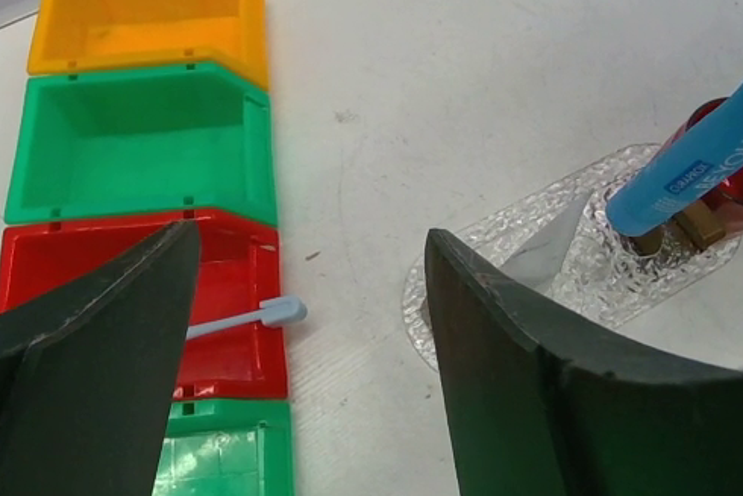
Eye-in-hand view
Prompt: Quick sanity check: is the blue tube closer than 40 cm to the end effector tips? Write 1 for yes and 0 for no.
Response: 1

